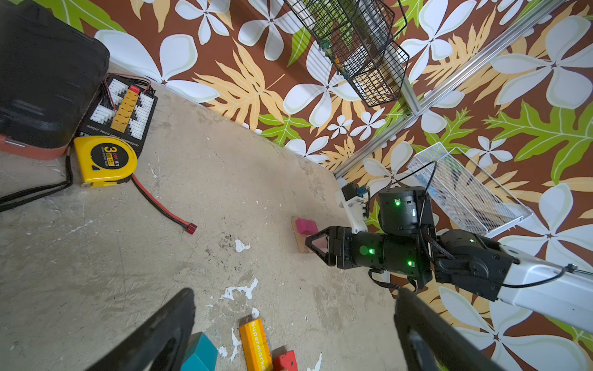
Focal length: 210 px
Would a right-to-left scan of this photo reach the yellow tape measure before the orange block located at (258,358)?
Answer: no
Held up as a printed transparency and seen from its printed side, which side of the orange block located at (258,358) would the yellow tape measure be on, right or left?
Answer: left
